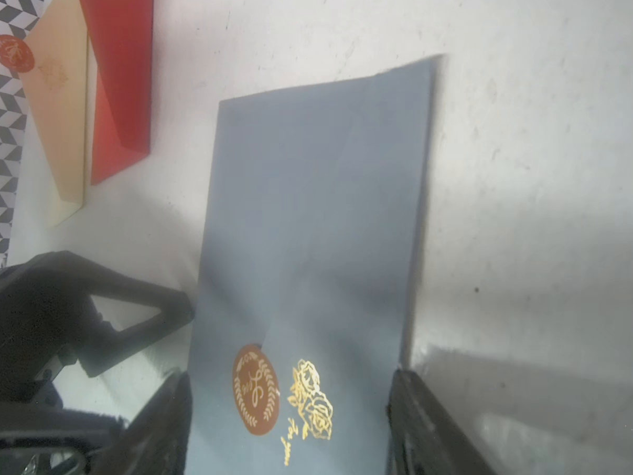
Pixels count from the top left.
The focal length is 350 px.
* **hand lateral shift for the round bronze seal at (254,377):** 0.7 cm left
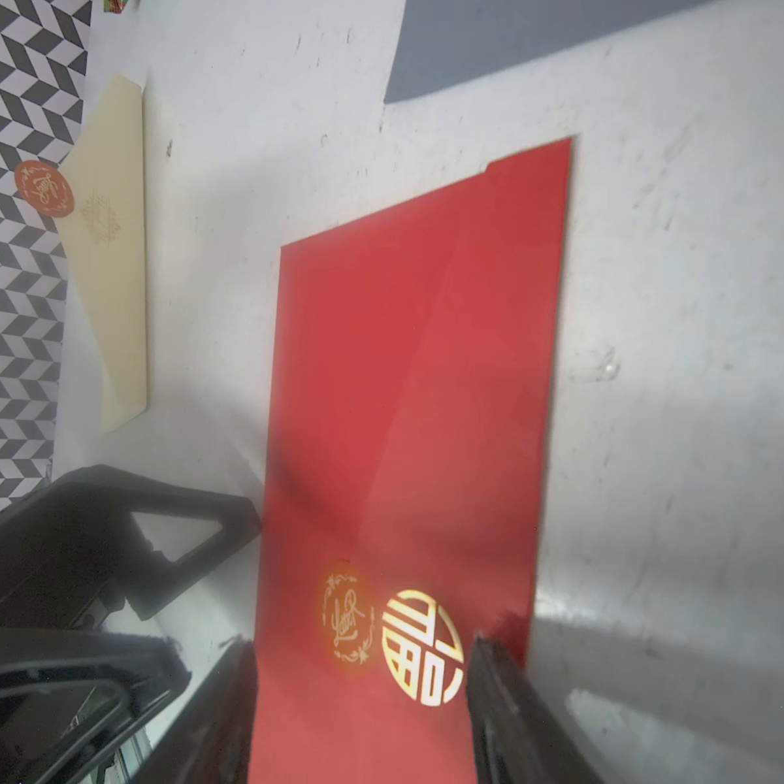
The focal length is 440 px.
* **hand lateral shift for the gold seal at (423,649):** 2.1 cm right
